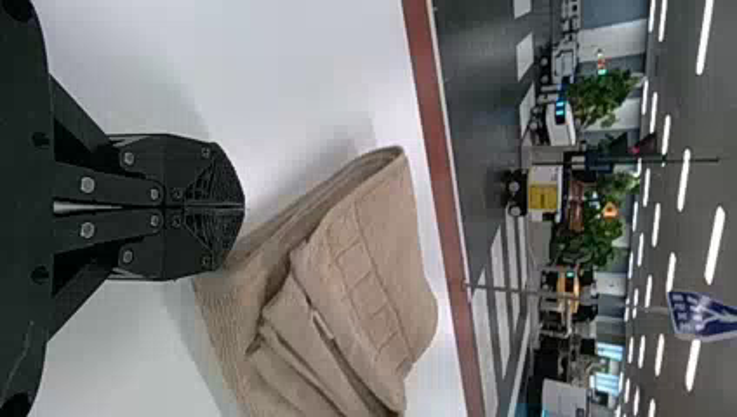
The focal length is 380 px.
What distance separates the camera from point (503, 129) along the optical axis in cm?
504.9

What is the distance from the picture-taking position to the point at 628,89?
8.044 m

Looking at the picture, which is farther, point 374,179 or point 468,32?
point 468,32

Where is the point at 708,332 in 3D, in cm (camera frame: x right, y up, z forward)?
(220.2, -81.7, 241.9)

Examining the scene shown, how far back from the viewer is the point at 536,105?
24.509ft

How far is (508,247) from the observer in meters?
5.416

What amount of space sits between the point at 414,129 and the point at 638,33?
574.46 inches

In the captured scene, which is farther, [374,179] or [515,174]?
[515,174]

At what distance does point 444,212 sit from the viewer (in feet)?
10.421

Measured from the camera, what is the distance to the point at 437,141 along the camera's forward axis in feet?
9.827

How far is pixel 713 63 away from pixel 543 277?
15.313ft

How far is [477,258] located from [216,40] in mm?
4102

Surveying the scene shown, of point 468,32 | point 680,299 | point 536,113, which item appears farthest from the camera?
point 536,113

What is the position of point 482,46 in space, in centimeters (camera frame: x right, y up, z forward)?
(124.0, 175.9, 409.1)

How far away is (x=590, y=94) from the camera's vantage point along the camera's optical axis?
789.1 cm

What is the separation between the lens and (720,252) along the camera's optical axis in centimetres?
501.4

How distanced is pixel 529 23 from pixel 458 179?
5061 mm

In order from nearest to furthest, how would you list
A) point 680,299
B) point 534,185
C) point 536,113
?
1. point 680,299
2. point 534,185
3. point 536,113

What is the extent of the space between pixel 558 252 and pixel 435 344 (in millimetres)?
10037

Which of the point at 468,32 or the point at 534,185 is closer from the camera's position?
the point at 468,32

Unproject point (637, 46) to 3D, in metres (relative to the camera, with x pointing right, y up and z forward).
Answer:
(8.252, 4.956, 11.455)

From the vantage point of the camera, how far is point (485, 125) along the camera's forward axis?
4.264 m

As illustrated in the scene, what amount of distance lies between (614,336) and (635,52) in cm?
874.1
